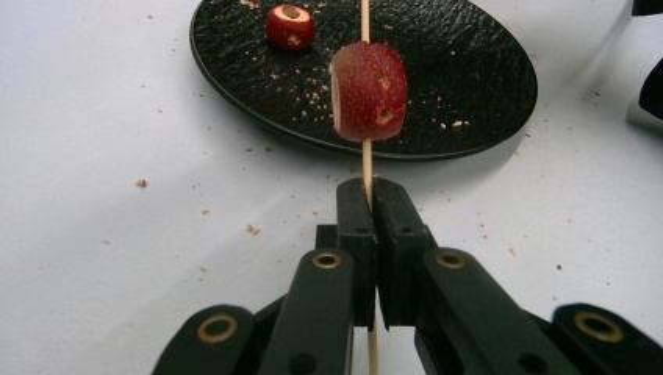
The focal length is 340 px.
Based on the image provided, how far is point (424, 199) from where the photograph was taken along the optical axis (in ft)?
0.544

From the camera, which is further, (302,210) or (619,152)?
(619,152)

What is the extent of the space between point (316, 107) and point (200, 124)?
61 mm

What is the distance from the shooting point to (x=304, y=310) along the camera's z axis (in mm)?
57

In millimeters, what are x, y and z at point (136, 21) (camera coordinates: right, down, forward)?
(-130, -111, 223)

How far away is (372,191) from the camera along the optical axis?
0.098 meters

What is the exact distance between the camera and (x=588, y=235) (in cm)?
16.5

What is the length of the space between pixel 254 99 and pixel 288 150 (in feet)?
0.098

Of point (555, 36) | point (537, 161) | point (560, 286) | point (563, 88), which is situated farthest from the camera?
point (555, 36)

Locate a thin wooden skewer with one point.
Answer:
[365, 24]

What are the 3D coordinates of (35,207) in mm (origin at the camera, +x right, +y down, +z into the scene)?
(-120, 8, 137)

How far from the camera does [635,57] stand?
288 millimetres

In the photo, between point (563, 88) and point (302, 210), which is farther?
point (563, 88)

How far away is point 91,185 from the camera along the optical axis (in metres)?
0.146

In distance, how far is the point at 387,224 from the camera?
8.1cm

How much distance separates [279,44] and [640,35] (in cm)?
34.5

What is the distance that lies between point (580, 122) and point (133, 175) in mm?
266

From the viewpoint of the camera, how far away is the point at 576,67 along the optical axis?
265 millimetres
